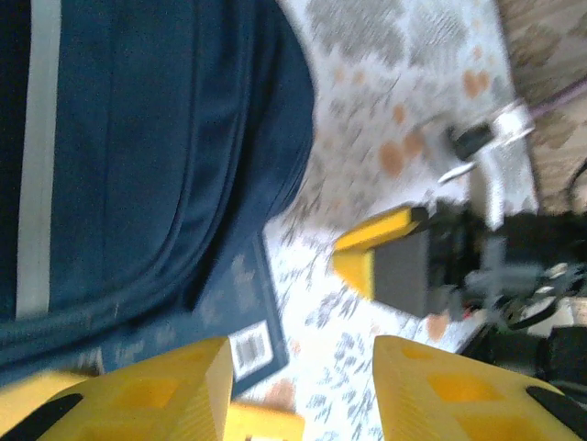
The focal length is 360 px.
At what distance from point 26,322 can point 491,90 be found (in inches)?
23.86

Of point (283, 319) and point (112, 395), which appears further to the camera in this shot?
point (283, 319)

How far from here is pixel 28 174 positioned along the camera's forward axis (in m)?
0.123

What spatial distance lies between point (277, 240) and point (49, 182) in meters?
0.187

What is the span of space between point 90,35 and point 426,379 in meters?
0.161

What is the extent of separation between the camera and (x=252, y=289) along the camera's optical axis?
0.269m

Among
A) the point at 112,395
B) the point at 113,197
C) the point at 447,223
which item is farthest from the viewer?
the point at 447,223

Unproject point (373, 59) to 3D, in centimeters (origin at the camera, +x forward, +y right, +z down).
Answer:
(37.8, 8.2, -17.2)

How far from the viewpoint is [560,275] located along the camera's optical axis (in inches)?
8.52

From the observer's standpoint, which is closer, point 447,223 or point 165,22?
point 165,22

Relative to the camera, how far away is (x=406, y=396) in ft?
0.220

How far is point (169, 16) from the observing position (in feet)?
0.516

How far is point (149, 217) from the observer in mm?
158

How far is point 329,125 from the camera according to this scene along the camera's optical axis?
33.6 cm

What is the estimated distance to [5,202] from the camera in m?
0.121

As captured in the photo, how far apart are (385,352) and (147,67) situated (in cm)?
14.8

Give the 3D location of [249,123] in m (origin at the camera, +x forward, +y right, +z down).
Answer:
(0.195, -0.025, -0.053)

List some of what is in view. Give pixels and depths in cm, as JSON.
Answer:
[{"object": "bag", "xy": [138, 156], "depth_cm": 15.2}]
